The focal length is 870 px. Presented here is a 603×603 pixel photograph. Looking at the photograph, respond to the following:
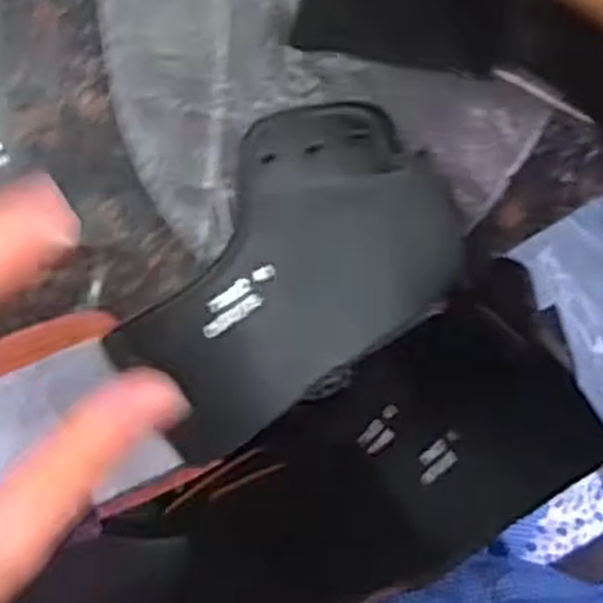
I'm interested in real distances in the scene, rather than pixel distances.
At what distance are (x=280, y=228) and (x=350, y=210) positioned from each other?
26 millimetres

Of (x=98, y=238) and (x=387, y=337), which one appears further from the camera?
(x=98, y=238)

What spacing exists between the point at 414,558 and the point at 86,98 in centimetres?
23.6

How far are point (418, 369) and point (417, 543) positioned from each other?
78 millimetres

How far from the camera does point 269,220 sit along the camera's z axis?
0.318 meters

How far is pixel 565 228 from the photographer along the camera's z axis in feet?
2.356

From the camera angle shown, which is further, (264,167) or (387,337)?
(264,167)

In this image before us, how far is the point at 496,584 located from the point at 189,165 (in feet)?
0.769

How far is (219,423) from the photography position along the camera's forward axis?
12.01 inches

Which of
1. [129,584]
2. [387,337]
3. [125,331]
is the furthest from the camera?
[129,584]

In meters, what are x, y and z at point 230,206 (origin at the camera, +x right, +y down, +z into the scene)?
(-0.026, -0.035, 0.328)

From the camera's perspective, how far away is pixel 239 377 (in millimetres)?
307

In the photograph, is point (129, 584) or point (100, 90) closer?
point (100, 90)

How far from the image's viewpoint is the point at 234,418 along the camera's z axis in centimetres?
30.3

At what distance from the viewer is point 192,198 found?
0.330m

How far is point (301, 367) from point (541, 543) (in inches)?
8.58

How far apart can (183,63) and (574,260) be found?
0.483m

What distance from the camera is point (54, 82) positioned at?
1.080 ft

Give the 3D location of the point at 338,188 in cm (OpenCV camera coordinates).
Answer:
(1.4, -4.0, 31.3)

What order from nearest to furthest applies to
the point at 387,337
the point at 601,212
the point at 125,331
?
the point at 387,337, the point at 125,331, the point at 601,212

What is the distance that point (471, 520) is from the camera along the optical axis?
1.222ft

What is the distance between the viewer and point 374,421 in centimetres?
40.5

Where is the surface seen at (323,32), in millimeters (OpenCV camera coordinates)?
(8, -99, 325)
